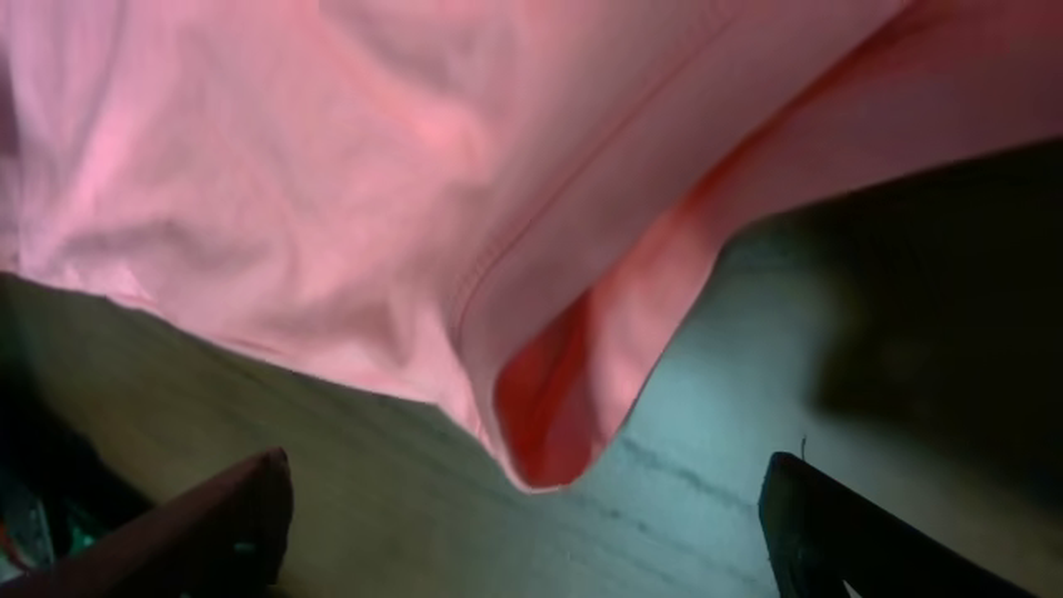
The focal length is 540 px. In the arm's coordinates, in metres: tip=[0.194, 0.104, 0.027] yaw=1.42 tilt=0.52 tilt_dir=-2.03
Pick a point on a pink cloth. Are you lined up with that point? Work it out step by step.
Pink cloth: pixel (419, 191)
Where the gripper would land: (601, 408)
Error right in the image ≈ -0.054 m
Error up in the image ≈ 0.047 m
Image right, in the arm's axes = (cos(yaw), sin(yaw)) = (cos(1.42), sin(1.42)) = (0.150, 0.989)
Image up, in the arm's axes = (-sin(yaw), cos(yaw)) = (-0.989, 0.150)
Move = error right · image right + error up · image up = -0.054 · (0.150, 0.989) + 0.047 · (-0.989, 0.150) = (-0.055, -0.046) m
Target = tip + move = (0.194, 0.104) + (-0.055, -0.046) = (0.139, 0.058) m
Length of the move = √((-0.055)² + (-0.046)²) = 0.072 m
Lined up (within 0.02 m)? 0.072 ≥ 0.02, so no
